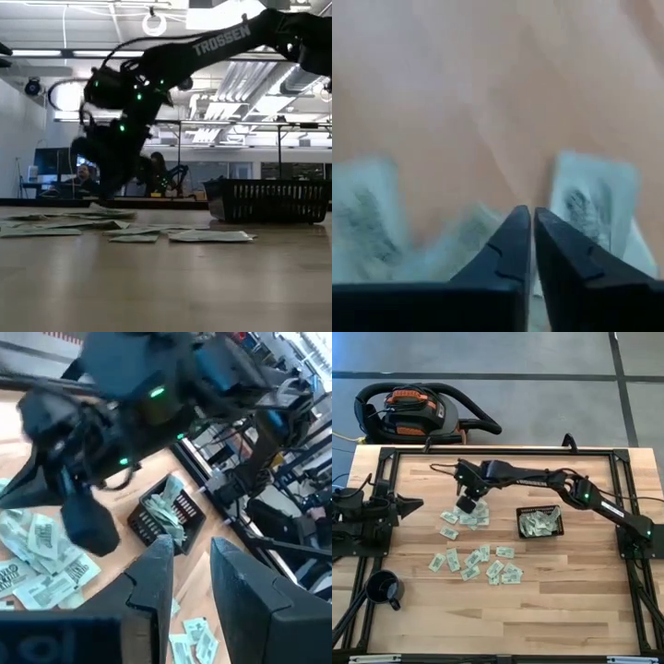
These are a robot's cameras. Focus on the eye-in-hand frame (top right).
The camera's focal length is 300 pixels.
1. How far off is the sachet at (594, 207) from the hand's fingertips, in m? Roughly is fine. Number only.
0.03
